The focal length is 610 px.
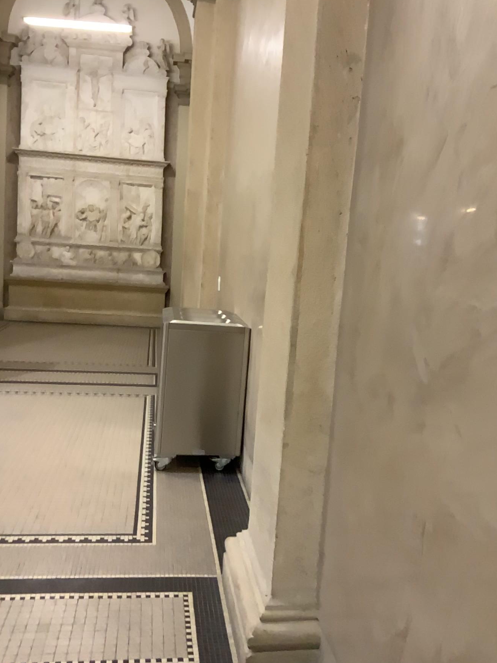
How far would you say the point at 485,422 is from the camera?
46.1 inches

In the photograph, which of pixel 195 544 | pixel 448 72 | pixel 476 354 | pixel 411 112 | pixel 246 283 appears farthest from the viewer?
pixel 246 283

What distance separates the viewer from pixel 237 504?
359cm

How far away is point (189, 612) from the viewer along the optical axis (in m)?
2.54

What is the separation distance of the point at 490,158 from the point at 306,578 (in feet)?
5.27

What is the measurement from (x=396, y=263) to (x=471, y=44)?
21.9 inches

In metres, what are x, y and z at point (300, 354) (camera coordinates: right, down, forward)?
(0.18, 0.08, 2.10)

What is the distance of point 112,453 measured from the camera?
430cm

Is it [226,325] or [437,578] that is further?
[226,325]

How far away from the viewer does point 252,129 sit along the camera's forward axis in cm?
405

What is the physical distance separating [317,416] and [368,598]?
24.9 inches

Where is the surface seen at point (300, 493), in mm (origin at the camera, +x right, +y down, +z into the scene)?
(185, 573, 2172)

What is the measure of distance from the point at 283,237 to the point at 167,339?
74.3 inches

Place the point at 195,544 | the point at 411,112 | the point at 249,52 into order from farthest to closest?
the point at 249,52 → the point at 195,544 → the point at 411,112

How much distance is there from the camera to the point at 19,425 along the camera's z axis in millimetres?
4783

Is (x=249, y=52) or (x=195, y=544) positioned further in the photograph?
(x=249, y=52)

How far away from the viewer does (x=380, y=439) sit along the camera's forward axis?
1700 mm

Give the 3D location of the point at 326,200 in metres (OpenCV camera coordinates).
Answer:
(0.26, -0.44, 2.04)

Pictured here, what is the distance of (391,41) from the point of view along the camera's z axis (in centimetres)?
176

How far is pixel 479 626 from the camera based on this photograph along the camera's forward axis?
1.16 m

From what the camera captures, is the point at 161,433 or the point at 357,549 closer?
the point at 357,549

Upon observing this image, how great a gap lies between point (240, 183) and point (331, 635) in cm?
308

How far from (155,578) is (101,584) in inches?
9.3
